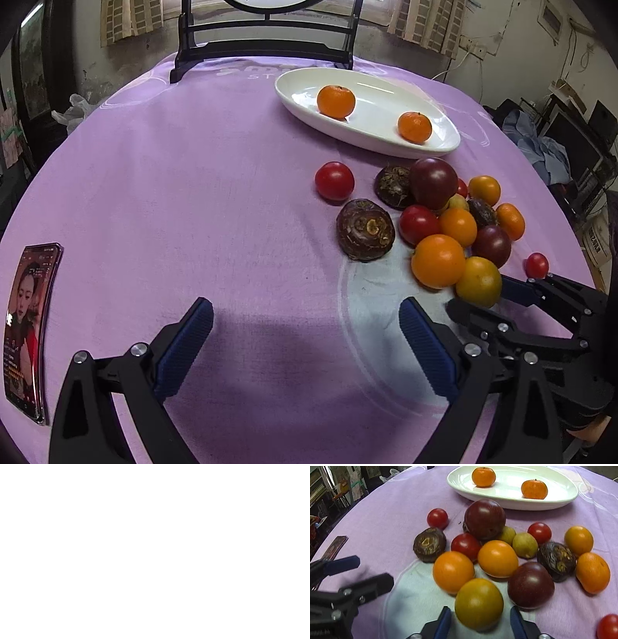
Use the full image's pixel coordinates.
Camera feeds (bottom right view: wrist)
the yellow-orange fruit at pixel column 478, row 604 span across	3.7 centimetres
